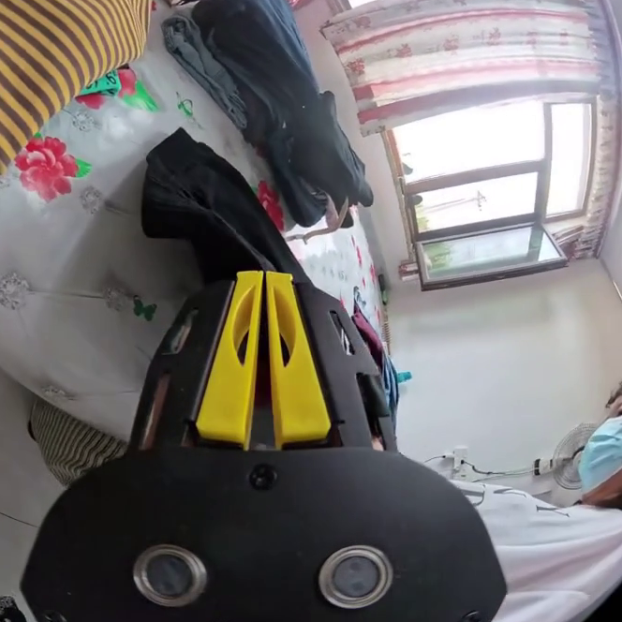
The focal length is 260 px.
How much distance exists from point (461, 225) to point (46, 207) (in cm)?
318.4

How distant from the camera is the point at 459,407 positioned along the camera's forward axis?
2230mm

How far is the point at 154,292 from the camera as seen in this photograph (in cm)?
34.0

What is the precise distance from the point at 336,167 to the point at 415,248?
2.27 m

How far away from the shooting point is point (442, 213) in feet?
8.25

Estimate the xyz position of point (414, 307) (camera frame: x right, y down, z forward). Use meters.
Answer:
(1.152, -0.016, 2.849)

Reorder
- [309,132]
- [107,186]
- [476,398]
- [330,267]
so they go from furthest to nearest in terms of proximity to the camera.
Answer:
[476,398] > [330,267] > [309,132] > [107,186]

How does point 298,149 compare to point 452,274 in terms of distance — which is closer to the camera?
point 298,149

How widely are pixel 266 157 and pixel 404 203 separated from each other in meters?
1.94

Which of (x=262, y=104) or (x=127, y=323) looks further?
(x=262, y=104)

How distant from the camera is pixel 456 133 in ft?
6.17

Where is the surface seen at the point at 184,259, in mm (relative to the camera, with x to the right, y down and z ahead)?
(-211, -82, 399)

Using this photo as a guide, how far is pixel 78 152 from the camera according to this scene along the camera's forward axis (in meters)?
0.21

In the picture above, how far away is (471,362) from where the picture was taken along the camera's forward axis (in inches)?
92.44

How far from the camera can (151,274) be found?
0.34m

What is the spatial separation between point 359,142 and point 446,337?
201.9cm

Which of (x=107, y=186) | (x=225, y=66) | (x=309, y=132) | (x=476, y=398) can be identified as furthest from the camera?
(x=476, y=398)

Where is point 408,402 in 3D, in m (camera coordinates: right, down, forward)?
(0.968, 0.899, 2.465)

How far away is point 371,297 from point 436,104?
156.6 centimetres

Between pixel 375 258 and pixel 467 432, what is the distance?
192.7 cm

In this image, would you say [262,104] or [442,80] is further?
[442,80]

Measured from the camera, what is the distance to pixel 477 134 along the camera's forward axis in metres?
1.84

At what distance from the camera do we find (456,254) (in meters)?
2.72
